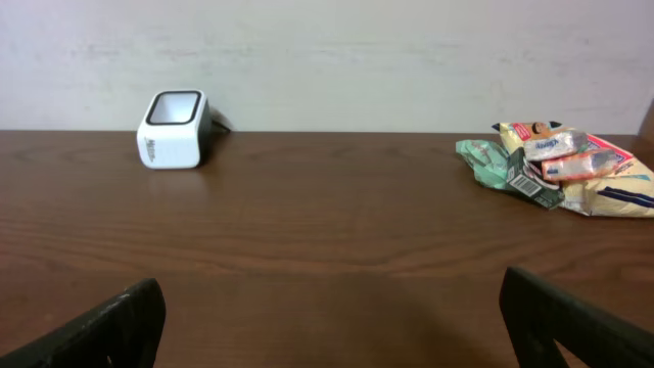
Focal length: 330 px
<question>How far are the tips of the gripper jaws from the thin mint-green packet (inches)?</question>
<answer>17.4</answer>
